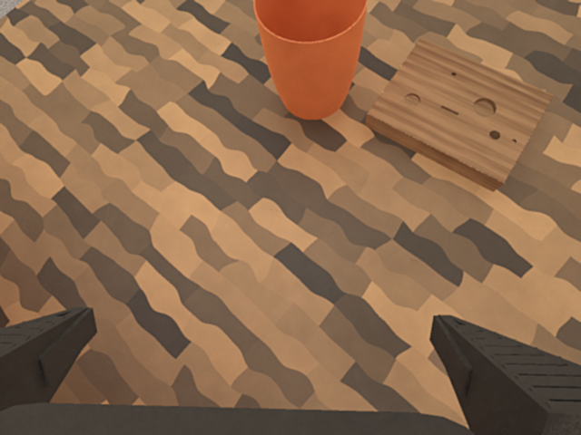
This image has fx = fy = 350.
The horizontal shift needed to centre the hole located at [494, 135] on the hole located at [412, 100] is 90 millimeters.
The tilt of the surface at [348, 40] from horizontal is 90 deg.
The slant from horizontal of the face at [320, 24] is 85 deg.
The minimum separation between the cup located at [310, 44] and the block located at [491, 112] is 31 millimeters.
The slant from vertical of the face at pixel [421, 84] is 90 deg.
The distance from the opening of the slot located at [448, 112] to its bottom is 4 millimeters.
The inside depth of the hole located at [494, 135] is 11 millimeters.
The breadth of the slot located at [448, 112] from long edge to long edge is 8 millimeters.
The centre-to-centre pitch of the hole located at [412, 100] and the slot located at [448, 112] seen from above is 39 millimeters.
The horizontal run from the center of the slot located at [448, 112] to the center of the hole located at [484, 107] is 37 millimeters.
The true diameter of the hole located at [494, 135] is 10 millimeters.
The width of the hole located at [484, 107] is 23 millimeters.
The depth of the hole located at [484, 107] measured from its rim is 6 millimeters.
